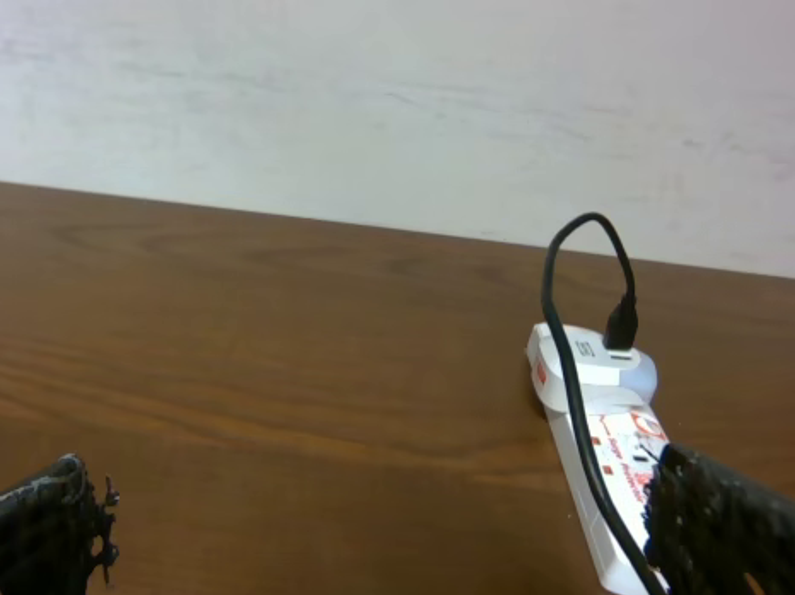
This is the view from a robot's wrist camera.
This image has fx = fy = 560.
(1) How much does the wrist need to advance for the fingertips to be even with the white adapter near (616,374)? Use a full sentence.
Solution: The axial distance from the jaws to the white adapter near (616,374) is 8.5in.
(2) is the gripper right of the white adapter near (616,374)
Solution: No.
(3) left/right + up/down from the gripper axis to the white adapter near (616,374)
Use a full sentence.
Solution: To center the white adapter near (616,374) on the tool axis, the gripper moves 6.1in right and 4.1in down.
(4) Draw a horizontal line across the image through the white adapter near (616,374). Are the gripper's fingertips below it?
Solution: Yes.
